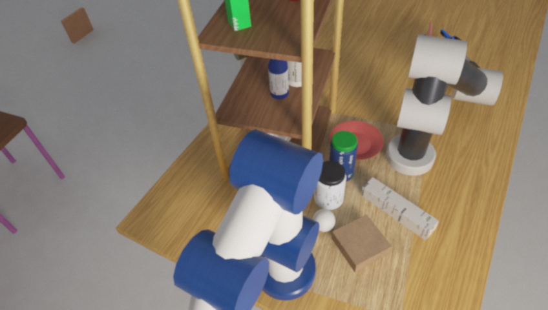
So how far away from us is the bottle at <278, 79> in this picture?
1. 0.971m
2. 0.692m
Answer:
1.
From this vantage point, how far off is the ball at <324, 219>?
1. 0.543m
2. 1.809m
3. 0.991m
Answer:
3.
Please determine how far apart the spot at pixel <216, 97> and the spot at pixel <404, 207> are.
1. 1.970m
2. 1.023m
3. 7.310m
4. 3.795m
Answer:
1.
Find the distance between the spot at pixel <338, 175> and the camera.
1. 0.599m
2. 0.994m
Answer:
2.
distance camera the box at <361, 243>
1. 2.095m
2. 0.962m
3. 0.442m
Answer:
2.
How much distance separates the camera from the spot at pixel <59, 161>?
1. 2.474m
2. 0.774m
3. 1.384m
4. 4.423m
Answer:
1.
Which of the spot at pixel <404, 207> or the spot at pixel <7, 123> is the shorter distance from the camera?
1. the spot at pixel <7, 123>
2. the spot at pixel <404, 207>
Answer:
2.
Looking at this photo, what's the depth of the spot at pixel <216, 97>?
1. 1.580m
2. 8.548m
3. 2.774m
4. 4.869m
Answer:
3.
